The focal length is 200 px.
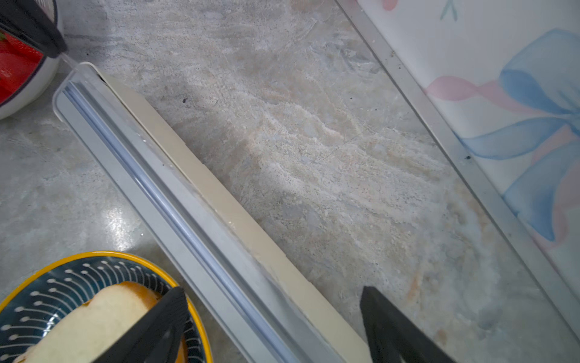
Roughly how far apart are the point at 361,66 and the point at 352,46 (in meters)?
0.028

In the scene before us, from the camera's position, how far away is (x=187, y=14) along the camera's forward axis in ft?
0.882

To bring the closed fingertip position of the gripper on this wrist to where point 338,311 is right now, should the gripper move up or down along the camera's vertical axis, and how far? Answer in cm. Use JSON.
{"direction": "down", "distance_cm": 7.0}

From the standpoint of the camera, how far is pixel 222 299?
15.0 centimetres

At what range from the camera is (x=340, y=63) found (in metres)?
0.251

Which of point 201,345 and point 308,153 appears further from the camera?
point 308,153

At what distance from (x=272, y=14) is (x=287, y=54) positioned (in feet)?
0.197

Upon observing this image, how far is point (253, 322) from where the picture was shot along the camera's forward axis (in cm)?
14.6

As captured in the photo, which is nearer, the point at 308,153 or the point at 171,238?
the point at 171,238

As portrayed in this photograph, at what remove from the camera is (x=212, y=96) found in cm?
24.4

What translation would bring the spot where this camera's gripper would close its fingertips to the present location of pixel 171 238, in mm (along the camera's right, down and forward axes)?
(-83, -10, 63)

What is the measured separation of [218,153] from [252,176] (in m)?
0.046

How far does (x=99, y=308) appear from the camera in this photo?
0.164m

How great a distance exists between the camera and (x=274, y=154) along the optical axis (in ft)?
0.756

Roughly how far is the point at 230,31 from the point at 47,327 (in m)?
0.345

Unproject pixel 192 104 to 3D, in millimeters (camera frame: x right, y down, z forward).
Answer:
(-102, -85, 243)

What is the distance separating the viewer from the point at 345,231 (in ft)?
0.707

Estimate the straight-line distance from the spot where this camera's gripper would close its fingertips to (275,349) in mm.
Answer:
76

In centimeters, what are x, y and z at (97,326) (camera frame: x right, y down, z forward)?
(-14.3, 10.8, 16.1)

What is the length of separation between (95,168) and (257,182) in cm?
18.5

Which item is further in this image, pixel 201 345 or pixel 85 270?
pixel 85 270

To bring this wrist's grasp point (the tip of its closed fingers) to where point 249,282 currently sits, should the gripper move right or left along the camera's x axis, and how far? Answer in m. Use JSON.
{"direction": "left", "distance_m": 0.022}

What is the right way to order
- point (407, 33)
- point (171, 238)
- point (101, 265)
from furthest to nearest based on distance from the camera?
1. point (407, 33)
2. point (101, 265)
3. point (171, 238)

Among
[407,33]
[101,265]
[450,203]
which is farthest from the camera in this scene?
[407,33]

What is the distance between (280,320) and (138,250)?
0.165m

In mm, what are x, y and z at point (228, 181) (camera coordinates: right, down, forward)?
(-55, 0, 225)

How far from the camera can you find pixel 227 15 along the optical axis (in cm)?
26.7
